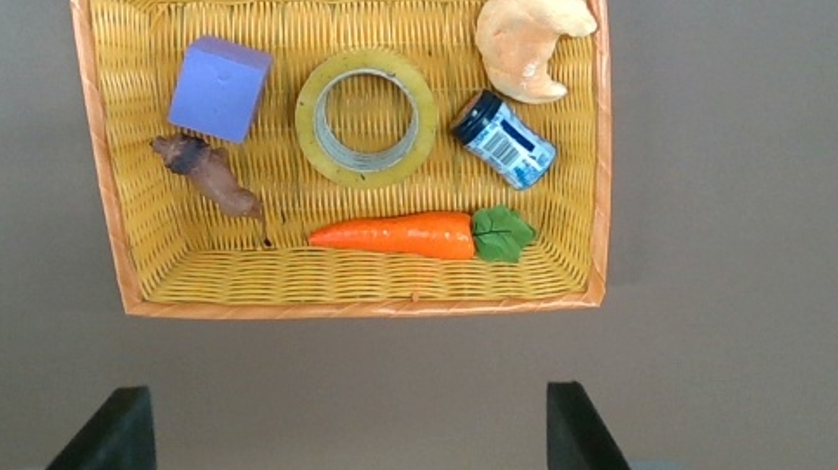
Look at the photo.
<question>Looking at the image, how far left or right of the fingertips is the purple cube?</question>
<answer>That's 117 mm left.</answer>
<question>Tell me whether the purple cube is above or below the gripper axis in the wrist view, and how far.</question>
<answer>Roughly 71 mm up.</answer>
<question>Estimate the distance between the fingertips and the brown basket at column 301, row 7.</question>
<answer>approx 428 mm</answer>
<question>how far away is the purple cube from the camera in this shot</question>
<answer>Estimated at 503 mm.</answer>
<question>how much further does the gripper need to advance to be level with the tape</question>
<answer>Around 372 mm to go.</answer>
